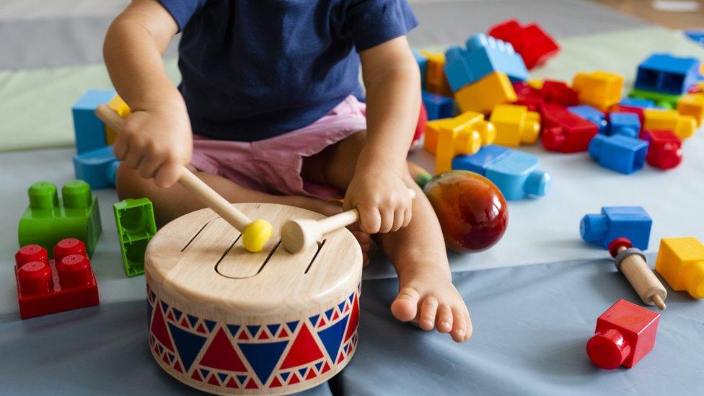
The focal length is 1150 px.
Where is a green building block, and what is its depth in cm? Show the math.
Pixel: (60, 216)
Edges: (19, 221), (99, 211)
Apparent span = √((99 - 19)² + (221 - 211)²) = 81 px
Real span ≈ 7.0 cm
Depth = focal length × real span / apparent span = 1150 × 7.0 / 81 = 99.4 cm
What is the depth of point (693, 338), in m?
0.903
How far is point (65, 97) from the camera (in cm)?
139.8
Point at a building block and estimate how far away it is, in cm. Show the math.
Pixel: (54, 279)
Edges: (17, 285), (93, 274)
Apparent span = √((93 - 17)² + (285 - 274)²) = 77 px
Real span ≈ 6.1 cm
Depth = focal length × real span / apparent span = 1150 × 6.1 / 77 = 91.1 cm
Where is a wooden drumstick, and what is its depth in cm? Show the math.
Pixel: (208, 195)
Edges: (98, 107), (265, 242)
Apparent span = √((265 - 98)² + (242 - 107)²) = 215 px
Real span ≈ 15.8 cm
Depth = focal length × real span / apparent span = 1150 × 15.8 / 215 = 84.5 cm
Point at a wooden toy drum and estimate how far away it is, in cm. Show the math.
Pixel: (250, 305)
Edges: (148, 292), (358, 318)
Apparent span = √((358 - 148)² + (318 - 292)²) = 212 px
Real span ≈ 15.0 cm
Depth = focal length × real span / apparent span = 1150 × 15.0 / 212 = 81.4 cm
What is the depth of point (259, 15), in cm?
102.7
